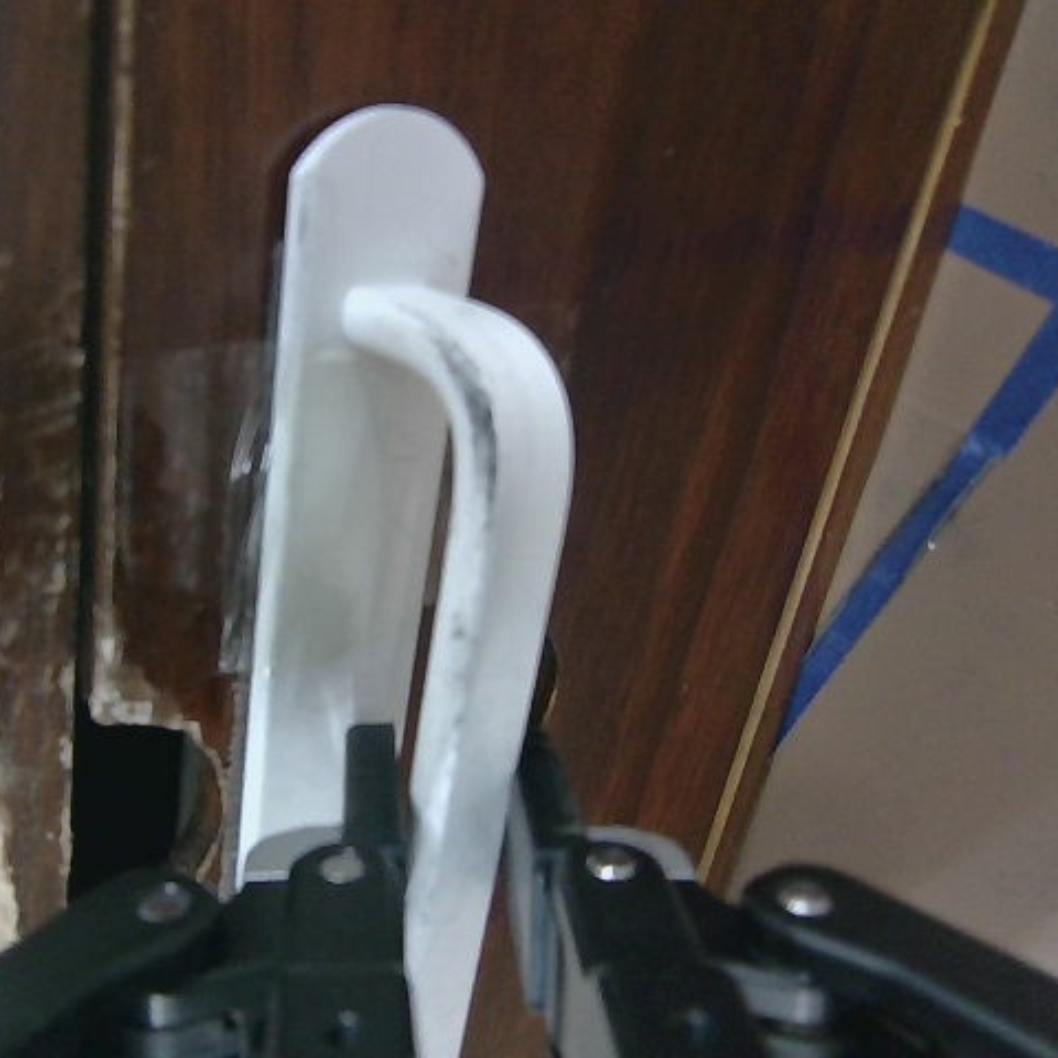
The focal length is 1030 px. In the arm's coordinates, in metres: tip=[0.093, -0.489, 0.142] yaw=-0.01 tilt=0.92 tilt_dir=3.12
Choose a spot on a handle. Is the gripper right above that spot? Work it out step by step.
Handle: at (486, 486)
Going straight down, the gripper lands at: (916, 615)
Gap right in the image ~ 0.027 m, after correcting for the viewing angle (in raw pixels, the point is left of the landing spot)
Gap up in the image ~ 0.050 m
Image right, in the arm's axes = (cos(yaw), sin(yaw)) = (cos(-0.01), sin(-0.01)) = (1.000, -0.010)
Image up, in the arm's axes = (-sin(yaw), cos(yaw)) = (0.010, 1.000)
Move = gap right * image right + gap up * image up = 0.027 * (1.000, -0.010) + 0.050 * (0.010, 1.000) = (0.028, 0.050) m
Target = tip + move = (0.093, -0.489) + (0.028, 0.050) = (0.121, -0.439) m
Length of the move = sqrt(0.028**2 + 0.050**2) = 0.057 m
Lined up (within 0.02 m)? 0.057 >= 0.02, so no
